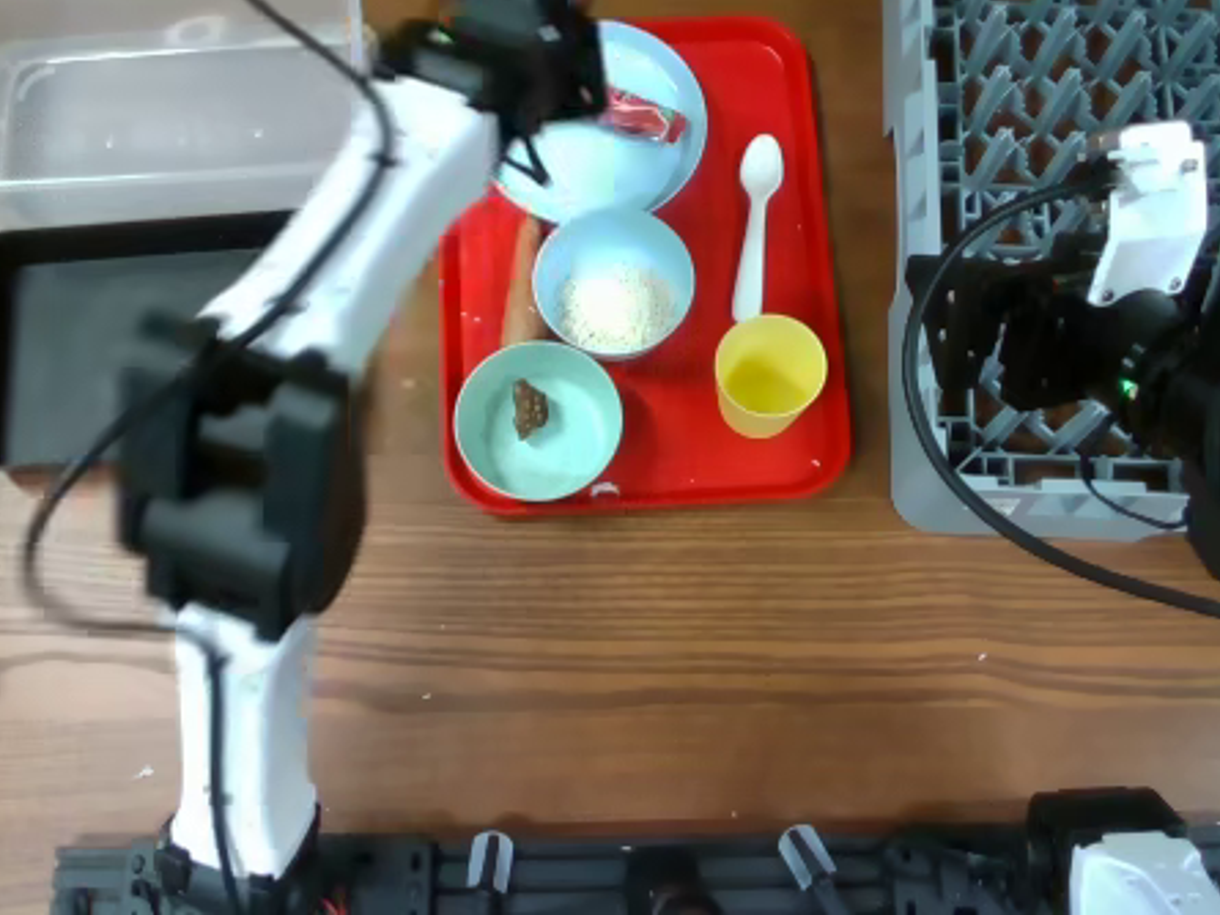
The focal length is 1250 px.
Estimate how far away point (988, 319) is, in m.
0.583
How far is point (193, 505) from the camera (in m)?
0.533
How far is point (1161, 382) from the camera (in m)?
0.550
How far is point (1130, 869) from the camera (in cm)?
64.2
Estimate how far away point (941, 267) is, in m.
0.612
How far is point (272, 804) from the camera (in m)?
0.644
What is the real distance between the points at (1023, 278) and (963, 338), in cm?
3.8
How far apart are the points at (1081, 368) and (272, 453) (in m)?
0.369
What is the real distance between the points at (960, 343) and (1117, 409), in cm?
7.5
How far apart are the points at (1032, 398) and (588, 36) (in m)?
0.375
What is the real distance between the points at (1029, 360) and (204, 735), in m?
0.435
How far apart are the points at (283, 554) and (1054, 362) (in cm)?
36.0
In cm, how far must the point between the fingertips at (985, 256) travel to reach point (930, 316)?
6.7
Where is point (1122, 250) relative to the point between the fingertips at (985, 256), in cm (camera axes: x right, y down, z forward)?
6.3, 0.0, -2.5
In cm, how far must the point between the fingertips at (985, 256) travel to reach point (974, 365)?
9.4
